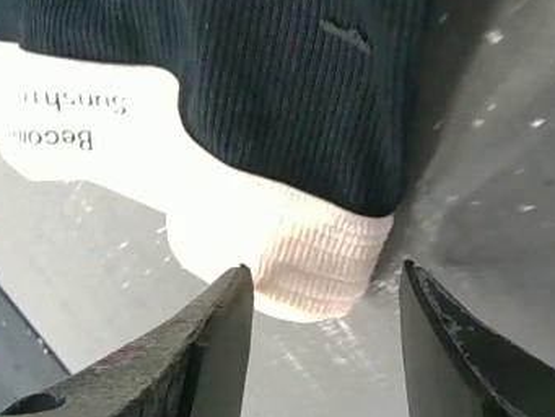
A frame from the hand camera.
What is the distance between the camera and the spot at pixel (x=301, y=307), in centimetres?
15.9 cm
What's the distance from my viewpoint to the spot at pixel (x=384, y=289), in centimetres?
16.6 cm
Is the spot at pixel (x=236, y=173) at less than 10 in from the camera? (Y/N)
Y
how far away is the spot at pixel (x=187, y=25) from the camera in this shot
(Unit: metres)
0.138 m
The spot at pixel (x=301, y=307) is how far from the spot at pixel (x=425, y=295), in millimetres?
46 mm
